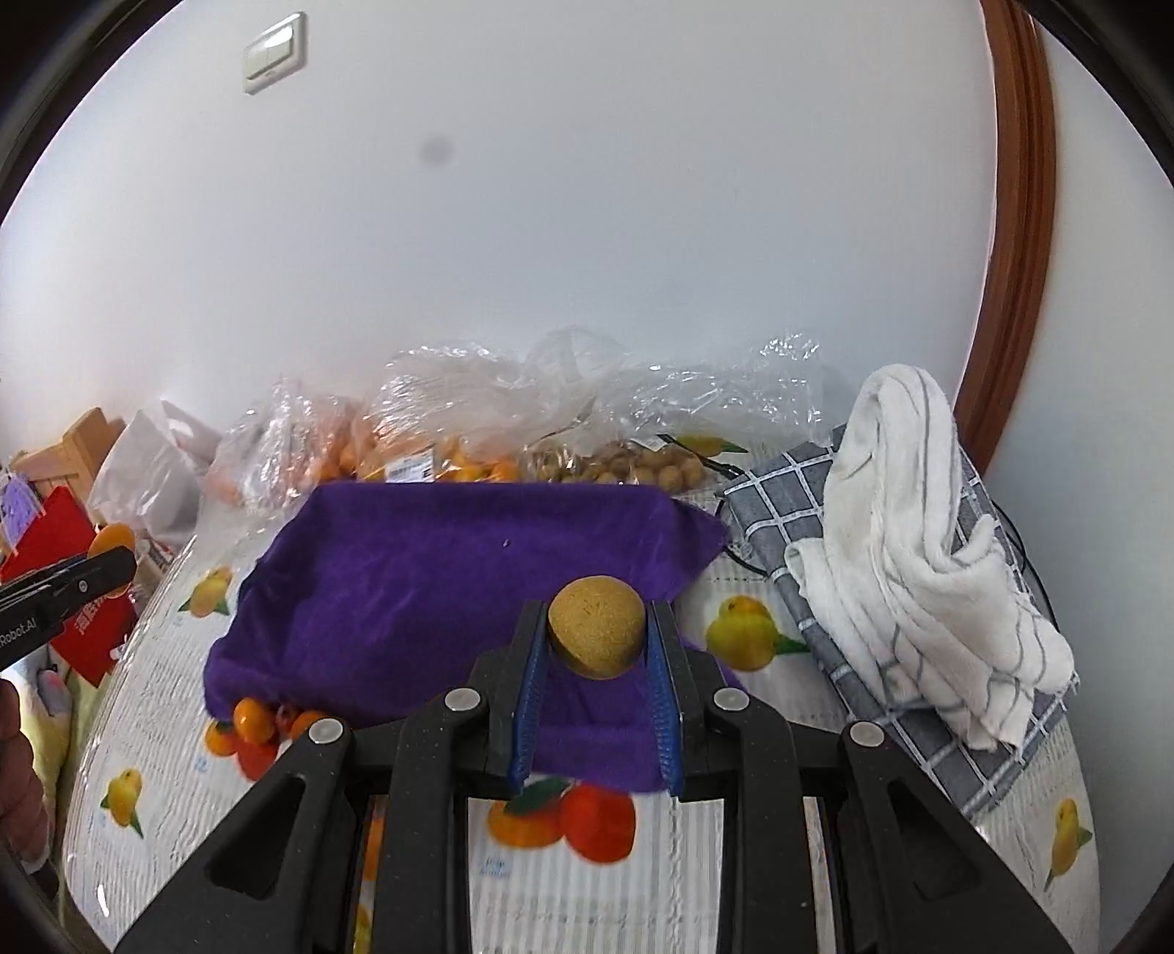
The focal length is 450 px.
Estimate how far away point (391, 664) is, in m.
0.279
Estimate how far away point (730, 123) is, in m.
0.282
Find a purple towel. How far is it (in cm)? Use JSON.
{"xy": [373, 604], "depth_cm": 31.7}
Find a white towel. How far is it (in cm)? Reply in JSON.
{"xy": [935, 627], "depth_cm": 20.5}
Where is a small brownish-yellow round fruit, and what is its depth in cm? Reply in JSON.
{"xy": [596, 614], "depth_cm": 11.0}
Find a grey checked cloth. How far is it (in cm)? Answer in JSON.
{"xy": [776, 505], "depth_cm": 33.4}
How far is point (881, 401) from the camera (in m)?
0.263
